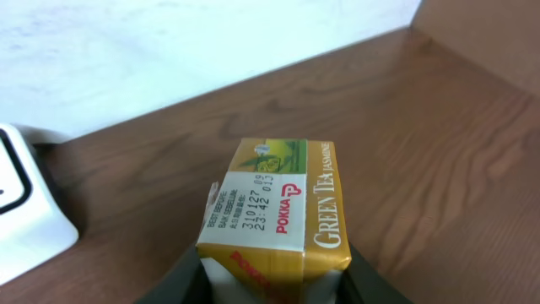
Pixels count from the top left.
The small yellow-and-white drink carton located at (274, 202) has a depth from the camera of 7.9 centimeters.
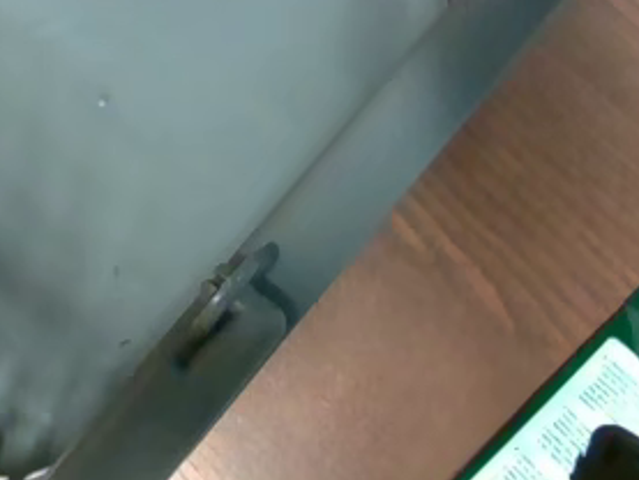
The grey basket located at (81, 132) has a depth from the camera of 39.8 centimeters.
